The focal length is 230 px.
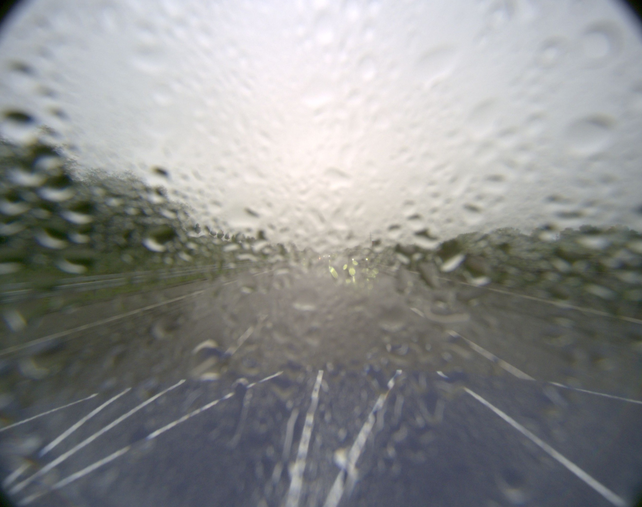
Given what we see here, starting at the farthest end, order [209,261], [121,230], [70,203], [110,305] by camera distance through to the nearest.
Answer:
1. [121,230]
2. [209,261]
3. [70,203]
4. [110,305]

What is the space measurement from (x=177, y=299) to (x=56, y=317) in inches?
126

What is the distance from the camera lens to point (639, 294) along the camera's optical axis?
544cm

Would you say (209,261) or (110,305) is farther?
(209,261)

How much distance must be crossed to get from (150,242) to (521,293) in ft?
130

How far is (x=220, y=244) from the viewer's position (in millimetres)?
76402

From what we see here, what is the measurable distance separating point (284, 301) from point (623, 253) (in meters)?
10.8

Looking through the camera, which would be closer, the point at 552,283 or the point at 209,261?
the point at 552,283

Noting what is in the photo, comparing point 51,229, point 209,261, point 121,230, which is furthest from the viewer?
point 121,230

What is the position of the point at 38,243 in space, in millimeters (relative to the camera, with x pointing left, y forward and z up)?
(24485, 20065, 881)

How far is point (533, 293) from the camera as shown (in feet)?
26.6

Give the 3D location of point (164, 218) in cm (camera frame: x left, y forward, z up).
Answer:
(2235, 3300, 502)

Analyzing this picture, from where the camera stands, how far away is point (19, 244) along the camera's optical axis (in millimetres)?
18435

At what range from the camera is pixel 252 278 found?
16.3 meters

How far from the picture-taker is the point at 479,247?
12.4 m

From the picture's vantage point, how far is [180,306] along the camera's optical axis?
26.5 feet

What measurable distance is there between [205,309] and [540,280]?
1118cm

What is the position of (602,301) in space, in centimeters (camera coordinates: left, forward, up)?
(-723, 591, -125)

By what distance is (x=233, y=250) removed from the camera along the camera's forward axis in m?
74.6

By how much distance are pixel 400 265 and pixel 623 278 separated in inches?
629

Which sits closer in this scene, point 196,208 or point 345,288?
point 345,288

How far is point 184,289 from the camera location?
12.2 meters

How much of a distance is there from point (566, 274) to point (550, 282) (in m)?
0.53
